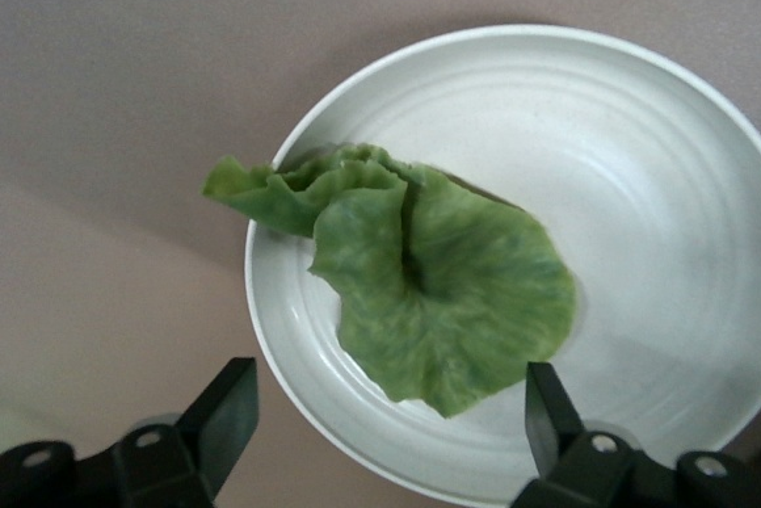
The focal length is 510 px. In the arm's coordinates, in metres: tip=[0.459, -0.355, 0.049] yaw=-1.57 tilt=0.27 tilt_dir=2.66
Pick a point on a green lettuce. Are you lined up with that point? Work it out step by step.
Green lettuce: at (453, 284)
Spot straight below the gripper: (409, 325)
Gap right in the image ≈ 0.016 m
Gap up in the image ≈ 0.017 m
Image right, in the arm's axes = (cos(yaw), sin(yaw)) = (cos(-1.57), sin(-1.57)) = (0.001, -1.000)
Image up, in the arm's axes = (-sin(yaw), cos(yaw)) = (1.000, 0.001)
Move = gap right × image right + gap up × image up = 0.016 × (0.001, -1.000) + 0.017 × (1.000, 0.001) = (0.017, -0.016) m
Target = tip + move = (0.459, -0.355) + (0.017, -0.016) = (0.476, -0.371) m
Distance to move = √(0.017² + (-0.016)²) = 0.023 m
Lined up (within 0.02 m)? 0.023 ≥ 0.02, so no
